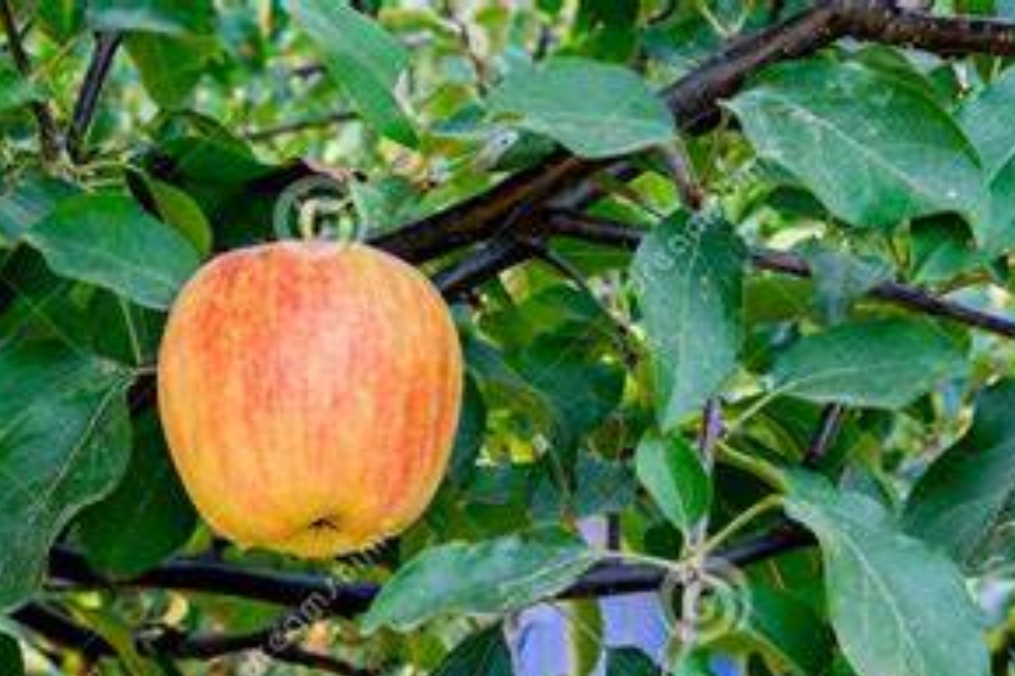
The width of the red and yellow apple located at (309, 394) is 7.3 centimetres.
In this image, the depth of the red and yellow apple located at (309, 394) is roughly 81.8 centimetres.
